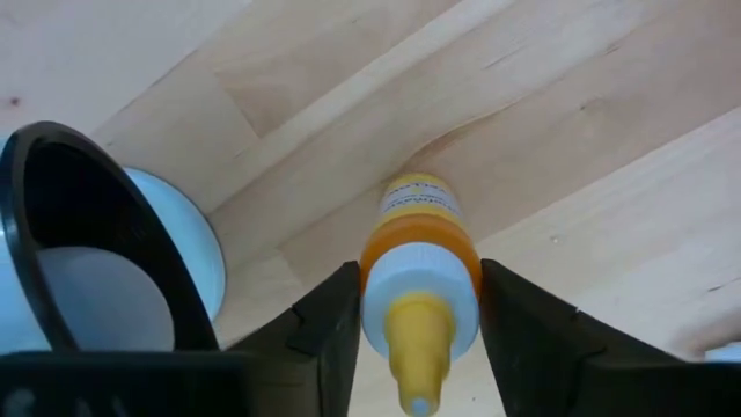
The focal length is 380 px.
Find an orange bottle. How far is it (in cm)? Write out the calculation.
Position in the image: (420, 262)
Edge pixels: (364, 294), (478, 294)
Span in the image = 478 − 364 = 114 px
Real span ≈ 2.7 cm
Distance from the camera = focal length × real span / span in the image = 380 × 2.7 / 114 = 9.0 cm
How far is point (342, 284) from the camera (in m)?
0.087
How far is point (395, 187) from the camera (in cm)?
15.5
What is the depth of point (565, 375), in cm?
6.1
